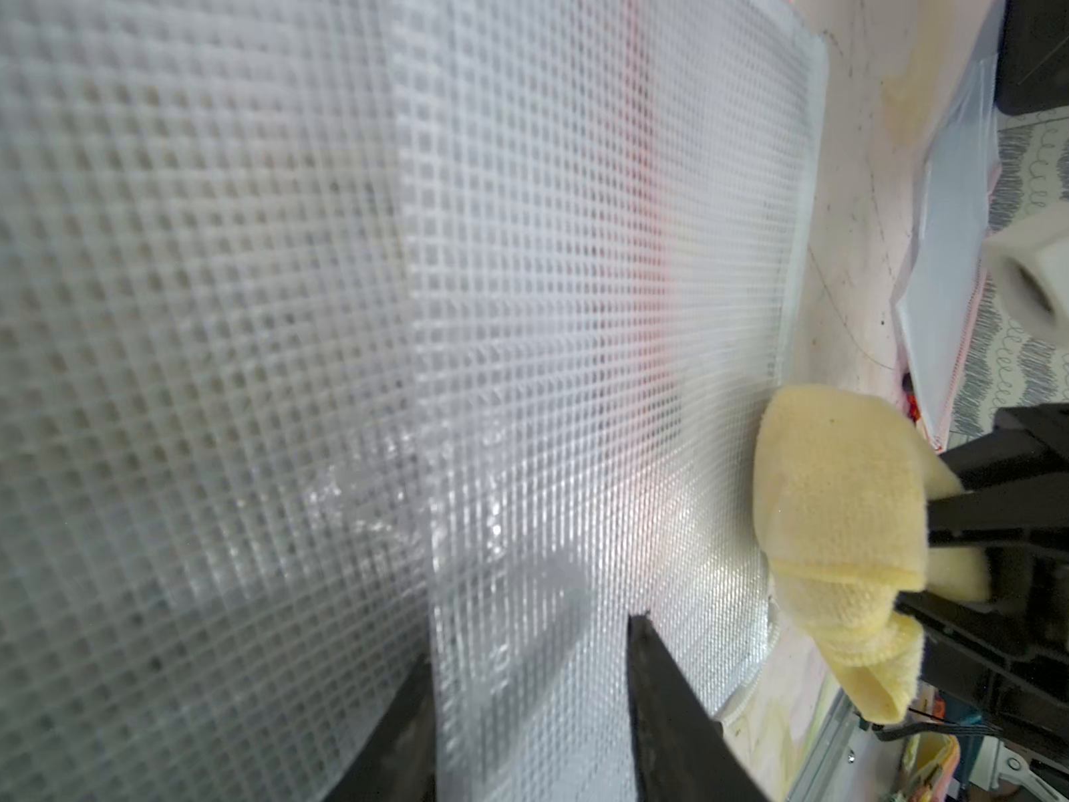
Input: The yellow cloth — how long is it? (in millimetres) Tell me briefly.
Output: 80 mm end to end.
